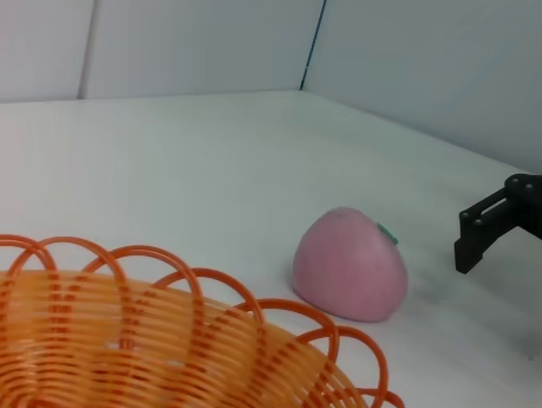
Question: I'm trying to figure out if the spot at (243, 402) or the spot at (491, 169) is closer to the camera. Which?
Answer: The spot at (243, 402)

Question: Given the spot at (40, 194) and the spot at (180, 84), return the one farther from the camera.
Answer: The spot at (180, 84)

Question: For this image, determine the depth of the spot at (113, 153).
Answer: 20.7 inches

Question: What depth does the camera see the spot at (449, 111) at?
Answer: 32.7 inches

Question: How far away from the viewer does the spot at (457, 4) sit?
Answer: 31.4 inches

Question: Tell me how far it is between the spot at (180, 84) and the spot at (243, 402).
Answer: 19.4 inches

